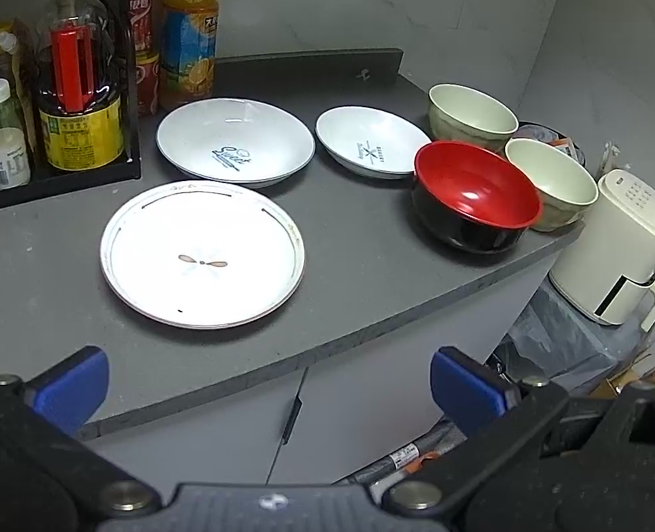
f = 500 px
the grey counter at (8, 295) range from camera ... 16.1 inches
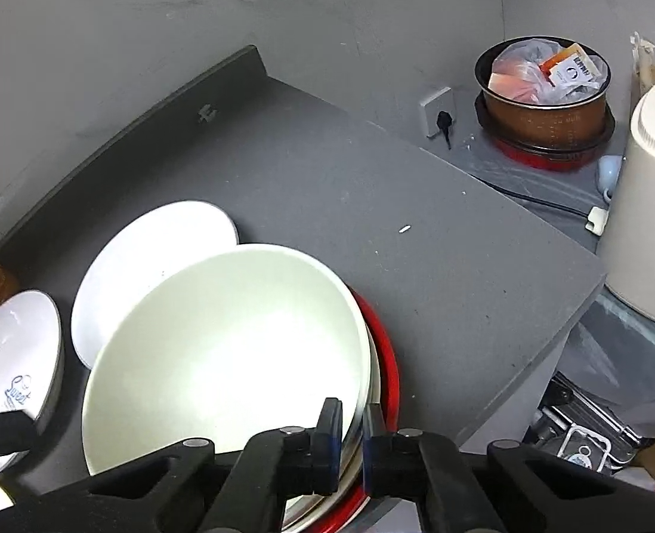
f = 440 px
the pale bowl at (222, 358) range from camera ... 8.5 inches
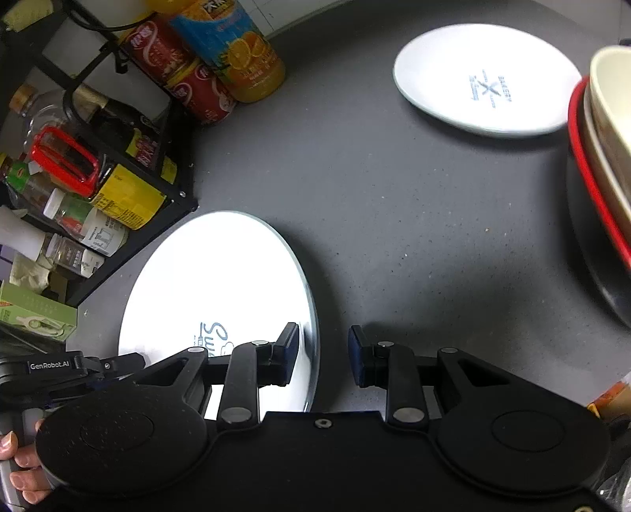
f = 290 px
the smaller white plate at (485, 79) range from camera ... 8.3 inches
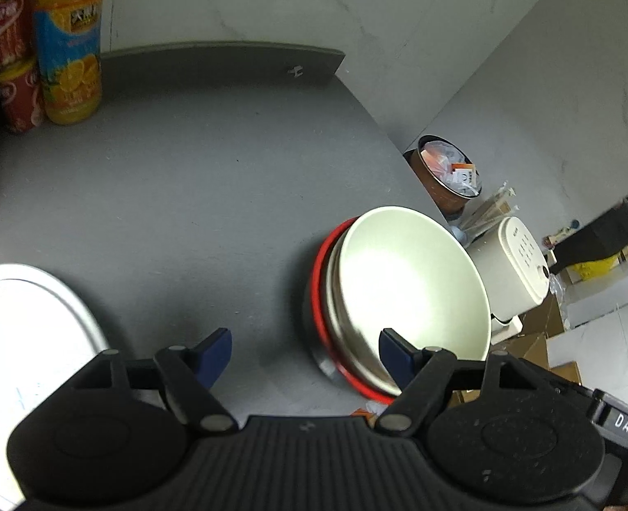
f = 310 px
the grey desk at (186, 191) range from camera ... 11.3 inches
